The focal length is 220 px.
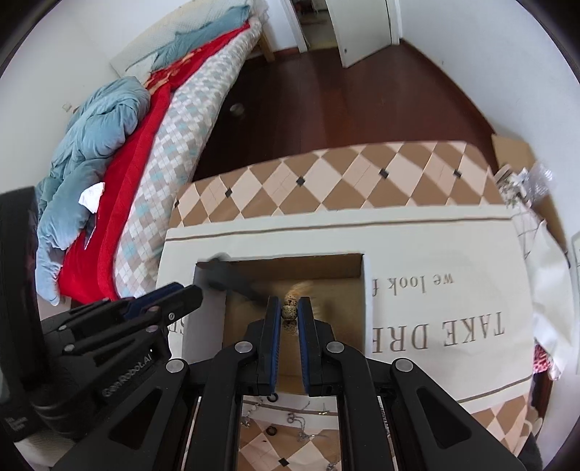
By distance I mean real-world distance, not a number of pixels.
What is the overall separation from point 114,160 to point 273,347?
2.600ft

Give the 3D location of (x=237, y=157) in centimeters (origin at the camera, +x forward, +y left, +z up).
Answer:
(106.3, 26.0, 45.4)

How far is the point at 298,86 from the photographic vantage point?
1.195 metres

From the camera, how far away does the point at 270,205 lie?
1.040ft

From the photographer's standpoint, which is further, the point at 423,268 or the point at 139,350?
the point at 423,268

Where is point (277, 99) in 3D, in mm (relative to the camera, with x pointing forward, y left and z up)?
(1187, 68, 921)

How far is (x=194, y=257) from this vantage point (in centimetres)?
32.5

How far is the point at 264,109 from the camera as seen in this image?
3.874 feet

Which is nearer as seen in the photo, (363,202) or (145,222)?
(363,202)

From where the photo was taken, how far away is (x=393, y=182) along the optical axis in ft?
0.897

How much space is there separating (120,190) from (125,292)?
0.794 ft

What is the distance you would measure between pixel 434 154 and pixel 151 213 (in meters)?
0.534

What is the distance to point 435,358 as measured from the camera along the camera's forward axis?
184 millimetres

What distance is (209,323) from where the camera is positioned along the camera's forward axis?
24.2 centimetres

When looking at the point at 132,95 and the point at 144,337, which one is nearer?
the point at 144,337

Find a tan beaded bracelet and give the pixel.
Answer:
(290, 311)

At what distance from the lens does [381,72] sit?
3.469 ft

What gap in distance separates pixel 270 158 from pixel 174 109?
1.741 ft
